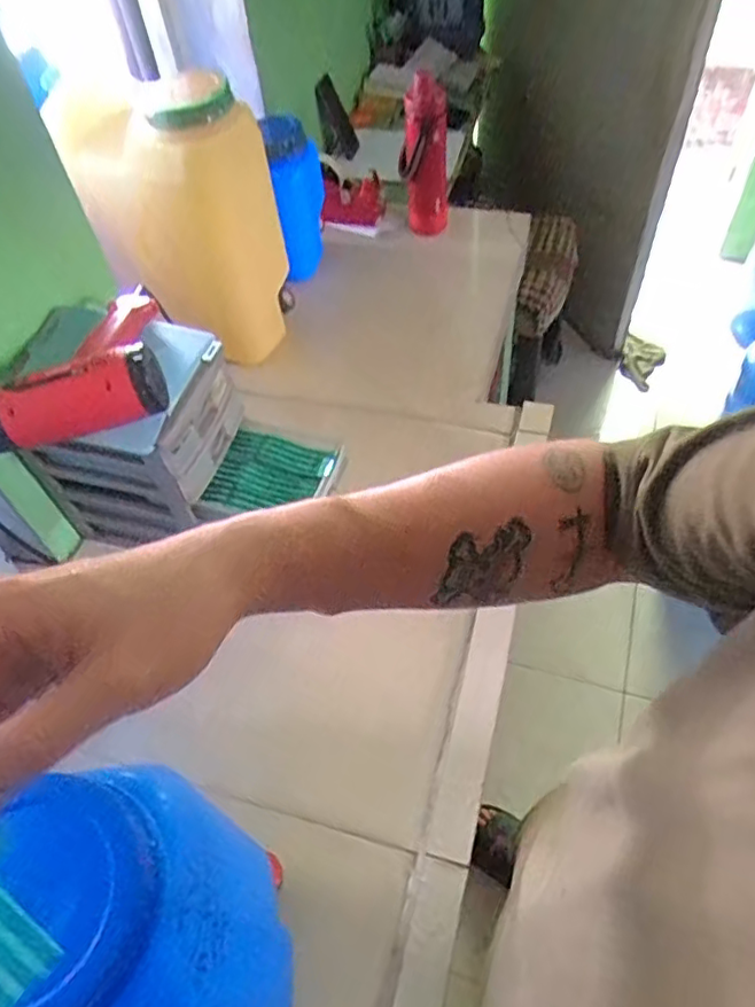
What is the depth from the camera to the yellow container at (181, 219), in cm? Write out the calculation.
Opposite edges: (127, 80), (255, 365)
Actual size across the line of sight: about 46.9 cm
Apparent size = sqrt((255 - 127)^2 + (365 - 80)^2) = 312 px
Focal length: about 680 px
Depth = focal length * actual size / apparent size = 680 * 46.9 / 312 = 102.2 cm
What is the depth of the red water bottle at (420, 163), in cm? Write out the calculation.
Opposite edges: (421, 71), (423, 236)
Actual size across the line of sight: about 29.9 cm
Apparent size = sqrt((423 - 421)^2 + (236 - 71)^2) = 165 px
Depth = focal length * actual size / apparent size = 680 * 29.9 / 165 = 123.2 cm
